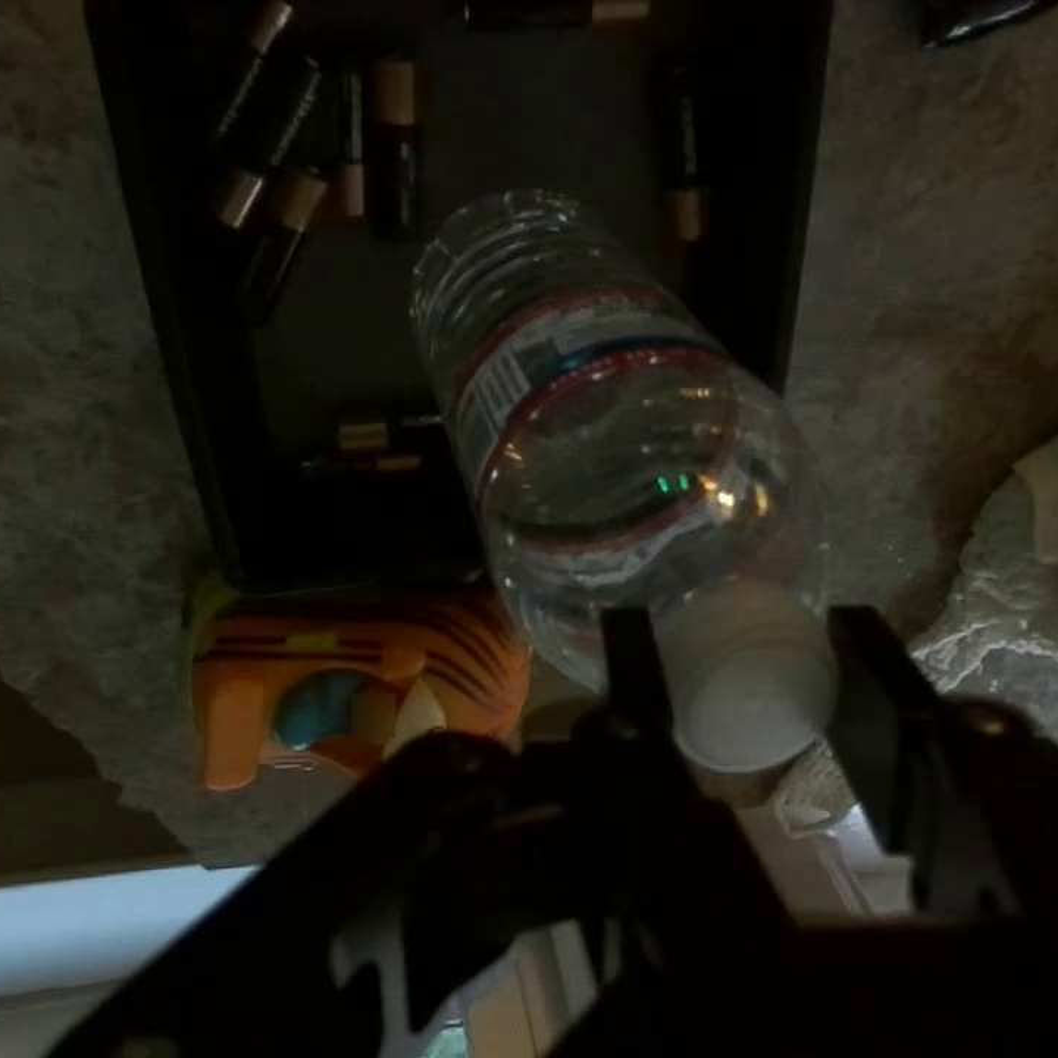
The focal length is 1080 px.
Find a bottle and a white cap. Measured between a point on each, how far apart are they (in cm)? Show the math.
Bottle: at (634, 457), depth ≈ 18.8 cm
White cap: at (751, 666), depth ≈ 15.8 cm
Gap in the image plane ≈ 3.6 cm
Depth gap = 18.8 - 15.8 = 3.0 cm
Straight-line distance = sqrt(gap in the image plane^2 + depth gap^2) = sqrt(3.6^2 + 3.0^2) = 4.7 cm
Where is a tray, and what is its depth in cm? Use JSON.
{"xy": [359, 531], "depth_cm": 33.3}
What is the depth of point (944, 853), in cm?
12.0
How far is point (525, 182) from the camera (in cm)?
31.0
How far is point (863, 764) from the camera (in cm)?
14.9
